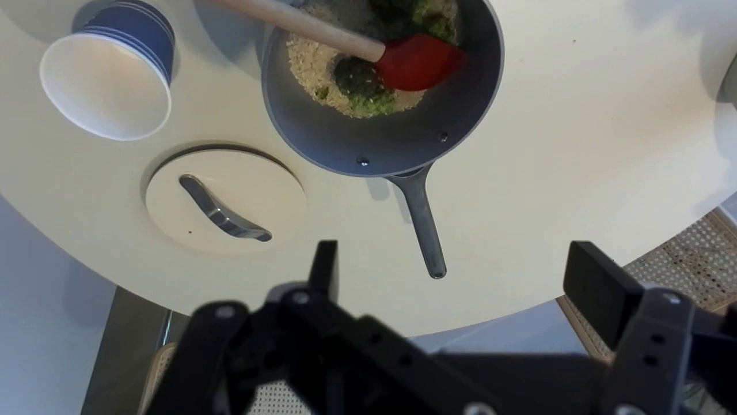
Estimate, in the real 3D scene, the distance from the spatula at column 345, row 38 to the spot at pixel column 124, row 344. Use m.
Close to 1.591m.

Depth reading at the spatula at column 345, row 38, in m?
Maybe 0.320m.

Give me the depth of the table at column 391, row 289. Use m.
I'd estimate 0.792m.

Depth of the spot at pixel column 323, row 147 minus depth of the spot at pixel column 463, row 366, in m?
By about 0.321m.

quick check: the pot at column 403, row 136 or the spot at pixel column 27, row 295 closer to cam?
The pot at column 403, row 136.

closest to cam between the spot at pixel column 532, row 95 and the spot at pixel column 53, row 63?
I'd say the spot at pixel column 53, row 63.

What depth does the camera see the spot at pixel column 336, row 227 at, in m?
0.636m or so.

